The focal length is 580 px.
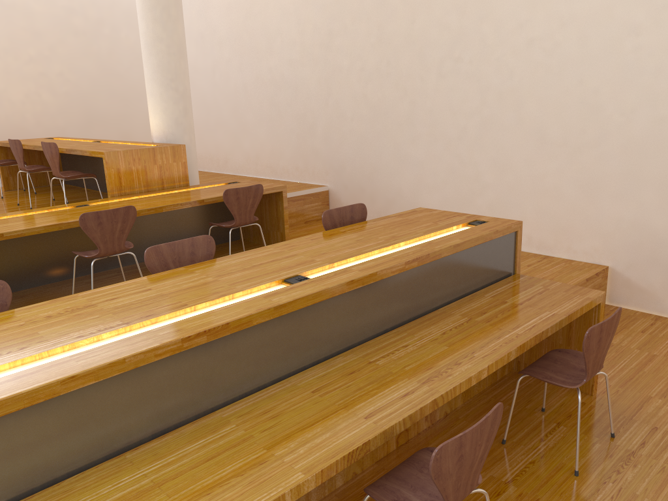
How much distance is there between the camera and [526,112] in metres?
4.75

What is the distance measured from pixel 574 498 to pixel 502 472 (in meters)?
0.31

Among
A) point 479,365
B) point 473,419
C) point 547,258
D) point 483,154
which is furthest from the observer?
point 483,154

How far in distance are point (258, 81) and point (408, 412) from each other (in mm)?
5917

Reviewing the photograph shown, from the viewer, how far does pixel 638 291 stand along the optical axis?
173 inches

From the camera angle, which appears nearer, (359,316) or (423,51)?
(359,316)

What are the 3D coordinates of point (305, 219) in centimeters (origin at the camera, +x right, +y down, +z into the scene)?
(-32, -35, 646)

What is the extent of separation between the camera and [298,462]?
5.73 ft

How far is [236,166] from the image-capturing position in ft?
25.8

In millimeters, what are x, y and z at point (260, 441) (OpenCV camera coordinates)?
(-236, 616, 1861)

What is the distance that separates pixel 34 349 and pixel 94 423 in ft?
1.07

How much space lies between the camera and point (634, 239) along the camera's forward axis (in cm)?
435

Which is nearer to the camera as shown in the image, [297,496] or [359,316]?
[297,496]

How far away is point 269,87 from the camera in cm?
703

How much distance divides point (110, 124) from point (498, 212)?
5.95 m

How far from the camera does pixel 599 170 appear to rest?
14.5 feet

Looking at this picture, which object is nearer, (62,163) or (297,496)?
(297,496)

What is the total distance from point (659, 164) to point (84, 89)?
723cm

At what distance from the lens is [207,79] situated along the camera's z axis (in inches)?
313

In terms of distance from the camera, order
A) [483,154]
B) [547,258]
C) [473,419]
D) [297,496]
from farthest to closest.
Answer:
1. [483,154]
2. [547,258]
3. [473,419]
4. [297,496]

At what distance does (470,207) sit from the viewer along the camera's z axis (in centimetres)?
532

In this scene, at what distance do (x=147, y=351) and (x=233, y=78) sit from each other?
626cm

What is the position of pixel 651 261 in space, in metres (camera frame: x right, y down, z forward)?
(2.36, 0.08, 4.29)
